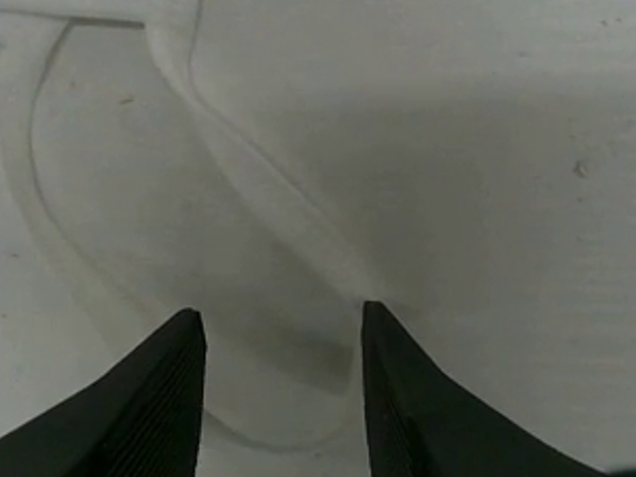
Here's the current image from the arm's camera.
In camera coordinates, the surface at column 316, row 261 has a depth of 6 inches.
The surface at column 357, row 198 appears at a camera distance of 6 inches.
Between the surface at column 34, row 1 and the surface at column 187, row 418, the greater distance from the camera belongs to the surface at column 34, row 1.
Measured from the camera, the surface at column 601, row 308 is 6 inches away.
